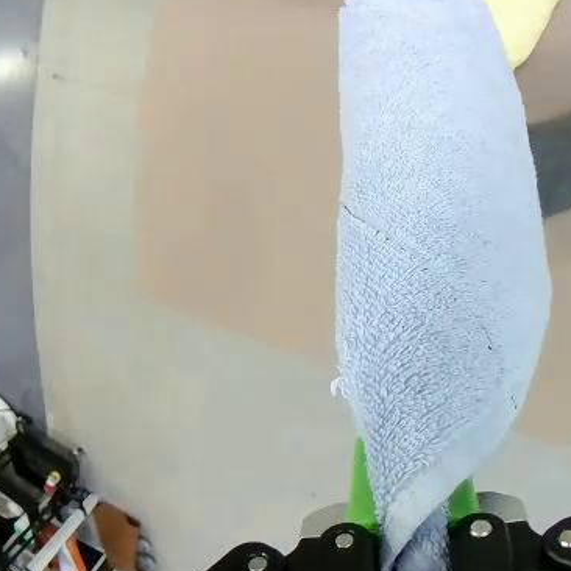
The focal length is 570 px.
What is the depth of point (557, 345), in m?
0.573
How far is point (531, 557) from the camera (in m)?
0.103
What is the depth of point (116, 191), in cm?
165.7
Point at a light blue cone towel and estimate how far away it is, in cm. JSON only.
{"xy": [440, 275], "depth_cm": 13.6}
